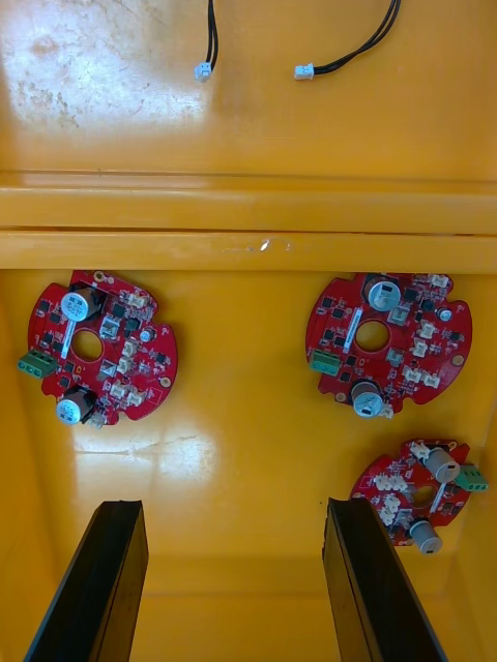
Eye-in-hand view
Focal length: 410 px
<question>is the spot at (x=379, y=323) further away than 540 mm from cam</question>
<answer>No</answer>
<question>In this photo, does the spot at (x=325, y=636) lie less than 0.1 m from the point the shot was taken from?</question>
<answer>No</answer>
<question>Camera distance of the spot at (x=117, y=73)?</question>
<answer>19.5 cm</answer>
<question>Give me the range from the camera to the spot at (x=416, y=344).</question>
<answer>22.9 cm</answer>
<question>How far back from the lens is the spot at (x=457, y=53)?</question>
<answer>19.2 cm</answer>
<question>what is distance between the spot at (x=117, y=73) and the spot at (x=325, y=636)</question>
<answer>38.4 cm</answer>
